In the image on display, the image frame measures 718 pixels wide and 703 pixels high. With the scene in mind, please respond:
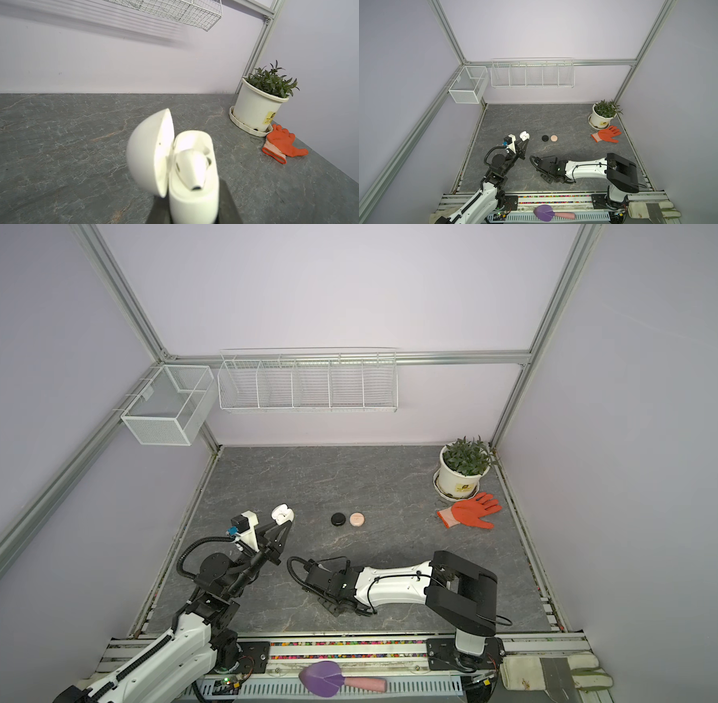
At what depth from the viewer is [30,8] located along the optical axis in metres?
0.412

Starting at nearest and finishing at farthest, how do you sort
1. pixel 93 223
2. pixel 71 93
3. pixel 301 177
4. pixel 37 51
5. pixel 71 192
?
pixel 93 223 → pixel 71 192 → pixel 37 51 → pixel 301 177 → pixel 71 93

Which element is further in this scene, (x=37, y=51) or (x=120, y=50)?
(x=120, y=50)

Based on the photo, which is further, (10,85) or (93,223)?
(10,85)

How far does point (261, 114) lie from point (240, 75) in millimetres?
380

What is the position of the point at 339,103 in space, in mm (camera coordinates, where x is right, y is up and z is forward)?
(586, 29, 629)

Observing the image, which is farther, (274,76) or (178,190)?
(274,76)

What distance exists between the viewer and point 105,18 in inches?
19.51

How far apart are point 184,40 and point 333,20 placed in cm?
56.1

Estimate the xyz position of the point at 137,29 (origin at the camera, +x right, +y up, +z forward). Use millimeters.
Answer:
(-132, 246, 553)

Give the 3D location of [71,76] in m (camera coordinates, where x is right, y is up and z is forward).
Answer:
(-0.308, 0.098, 0.527)

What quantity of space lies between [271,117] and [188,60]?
36.1cm

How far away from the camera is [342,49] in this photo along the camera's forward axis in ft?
1.969

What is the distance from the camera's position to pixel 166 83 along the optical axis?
69.7cm

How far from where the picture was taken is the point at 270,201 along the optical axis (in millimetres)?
405

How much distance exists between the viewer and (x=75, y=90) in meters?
0.545

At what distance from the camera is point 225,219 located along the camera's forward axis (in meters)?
0.073

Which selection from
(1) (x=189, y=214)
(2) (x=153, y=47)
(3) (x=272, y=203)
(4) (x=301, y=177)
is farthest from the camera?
(2) (x=153, y=47)

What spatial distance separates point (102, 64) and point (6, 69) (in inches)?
8.27

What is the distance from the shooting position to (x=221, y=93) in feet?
2.974

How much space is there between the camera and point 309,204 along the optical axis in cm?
42.7

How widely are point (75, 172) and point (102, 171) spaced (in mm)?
42

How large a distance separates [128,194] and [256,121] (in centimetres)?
45.7
